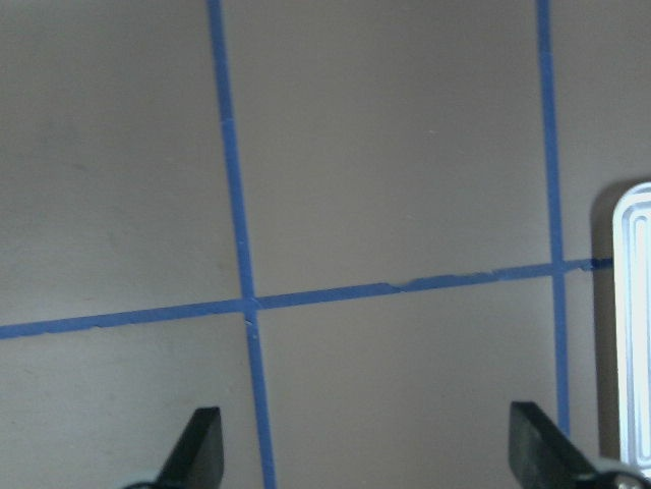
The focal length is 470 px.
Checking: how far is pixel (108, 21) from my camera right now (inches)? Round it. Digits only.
13

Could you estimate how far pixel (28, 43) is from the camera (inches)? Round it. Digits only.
13

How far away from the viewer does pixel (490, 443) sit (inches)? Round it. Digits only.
15

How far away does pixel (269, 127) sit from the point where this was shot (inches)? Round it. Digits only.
14

